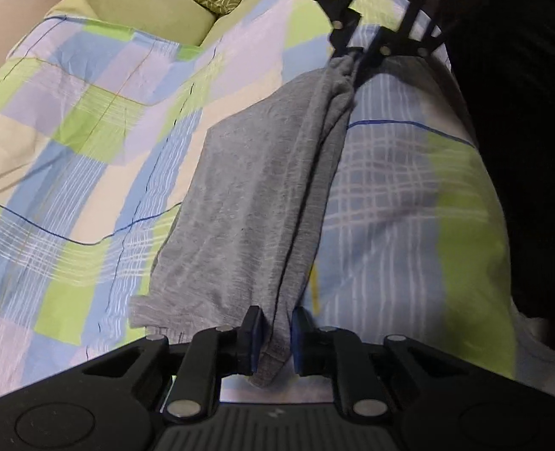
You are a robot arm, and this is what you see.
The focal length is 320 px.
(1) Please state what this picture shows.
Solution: The picture shows a folded piece of grey fabric lying on a pastel checked sheet, with black gripper fingers at the bottom edge.
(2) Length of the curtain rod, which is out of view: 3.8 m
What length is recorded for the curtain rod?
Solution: The recorded length of the curtain rod is 3.8 m.
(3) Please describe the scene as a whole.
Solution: A folded grey cloth lies on a sheet patterned with blue, green, cream and lilac checks. The black fingers of a gripper reach in from the bottom edge, and another dark mechanical device is at the far end of the cloth. A dark area occupies the upper right of the view.
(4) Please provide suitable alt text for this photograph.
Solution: Grey folded cloth on a pastel checked sheet, viewed from above a black gripper.
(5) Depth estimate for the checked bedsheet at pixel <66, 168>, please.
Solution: 516mm
